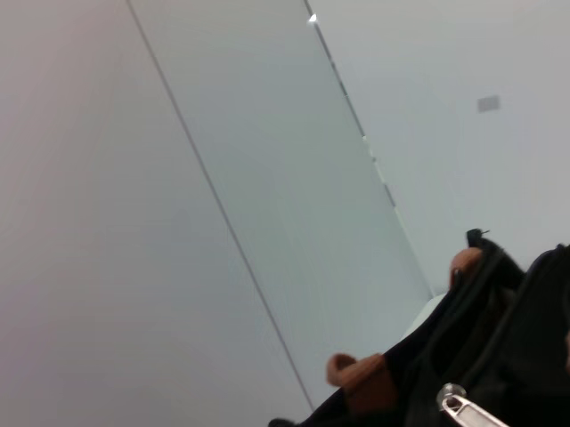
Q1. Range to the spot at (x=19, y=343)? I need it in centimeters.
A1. 37.8 centimetres.

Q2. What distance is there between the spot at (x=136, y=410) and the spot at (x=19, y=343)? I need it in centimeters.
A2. 10.8 centimetres.

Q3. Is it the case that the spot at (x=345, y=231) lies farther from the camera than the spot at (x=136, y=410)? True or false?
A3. True.

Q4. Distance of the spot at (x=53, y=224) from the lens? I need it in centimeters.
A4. 42.1 centimetres.

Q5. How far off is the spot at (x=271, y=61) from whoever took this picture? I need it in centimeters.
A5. 71.5 centimetres.

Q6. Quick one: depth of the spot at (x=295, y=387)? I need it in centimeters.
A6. 58.4 centimetres.

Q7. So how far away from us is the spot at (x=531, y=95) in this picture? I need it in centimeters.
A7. 79.1 centimetres.

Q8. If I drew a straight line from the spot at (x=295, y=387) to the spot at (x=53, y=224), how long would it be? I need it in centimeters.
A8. 30.8 centimetres.

